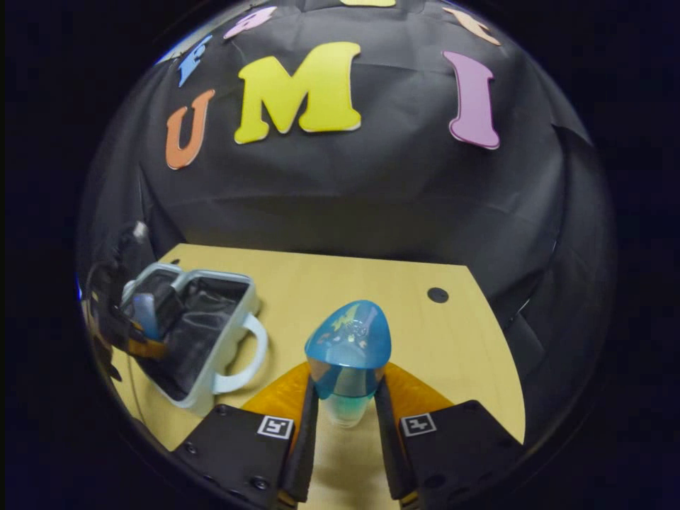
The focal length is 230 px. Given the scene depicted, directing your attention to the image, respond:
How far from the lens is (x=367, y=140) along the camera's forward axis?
52.9 centimetres

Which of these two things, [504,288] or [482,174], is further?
[504,288]

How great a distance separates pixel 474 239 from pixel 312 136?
0.58m

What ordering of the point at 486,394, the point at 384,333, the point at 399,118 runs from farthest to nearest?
the point at 399,118
the point at 486,394
the point at 384,333

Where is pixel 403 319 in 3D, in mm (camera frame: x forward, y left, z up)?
(465, -136, -152)

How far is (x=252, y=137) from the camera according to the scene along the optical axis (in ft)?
1.83

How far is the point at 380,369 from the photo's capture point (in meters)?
0.08

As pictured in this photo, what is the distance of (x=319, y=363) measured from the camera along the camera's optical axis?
0.08 m

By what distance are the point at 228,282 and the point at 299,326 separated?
0.19 metres

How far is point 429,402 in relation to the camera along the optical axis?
7.6cm

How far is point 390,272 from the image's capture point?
0.63 metres

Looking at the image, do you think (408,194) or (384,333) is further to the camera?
(408,194)

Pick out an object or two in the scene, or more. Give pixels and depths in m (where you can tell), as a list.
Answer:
- small bottle (349,354): 0.081 m
- suitcase (224,354)
- tube (144,315)
- bench (452,347): 0.382 m

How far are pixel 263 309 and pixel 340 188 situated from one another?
40.4cm

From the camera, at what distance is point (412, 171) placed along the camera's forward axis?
559mm

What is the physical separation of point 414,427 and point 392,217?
0.63m

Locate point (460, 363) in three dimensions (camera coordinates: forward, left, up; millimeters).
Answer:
(345, -226, -221)

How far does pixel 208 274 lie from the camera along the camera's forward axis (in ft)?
1.56
